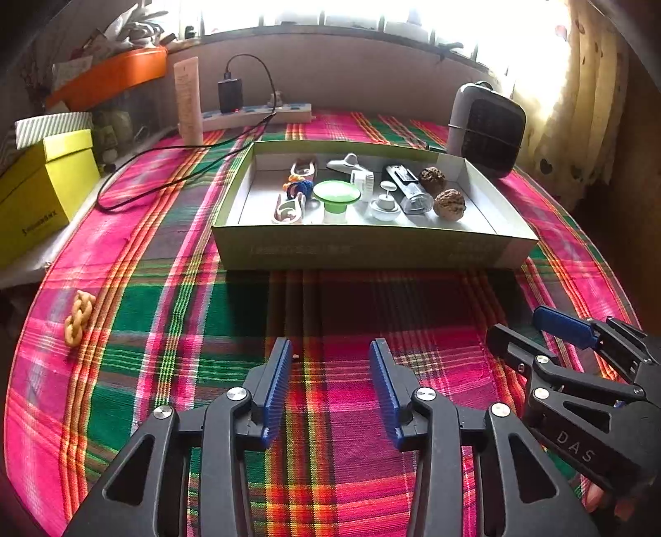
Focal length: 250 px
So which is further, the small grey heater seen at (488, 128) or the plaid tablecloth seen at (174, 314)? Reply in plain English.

Probably the small grey heater.

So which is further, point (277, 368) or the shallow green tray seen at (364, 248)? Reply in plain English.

Probably the shallow green tray seen at (364, 248).

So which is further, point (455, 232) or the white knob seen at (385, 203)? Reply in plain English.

Probably the white knob seen at (385, 203).

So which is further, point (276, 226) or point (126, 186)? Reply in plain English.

Probably point (126, 186).

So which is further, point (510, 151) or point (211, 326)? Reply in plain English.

Probably point (510, 151).

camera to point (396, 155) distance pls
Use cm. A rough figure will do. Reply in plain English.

24 cm.

